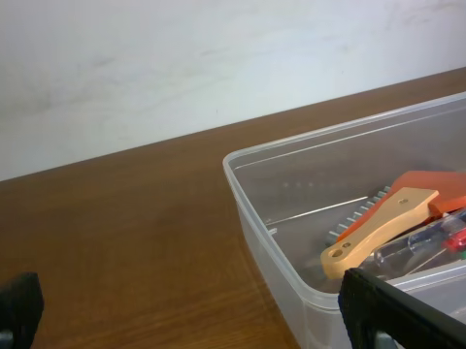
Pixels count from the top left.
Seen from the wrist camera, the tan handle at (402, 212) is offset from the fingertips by 7.5 inches to the right.
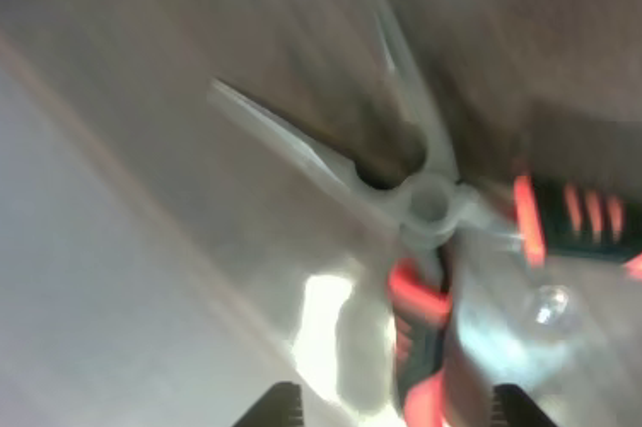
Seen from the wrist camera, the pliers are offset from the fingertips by 1.6 inches to the right.
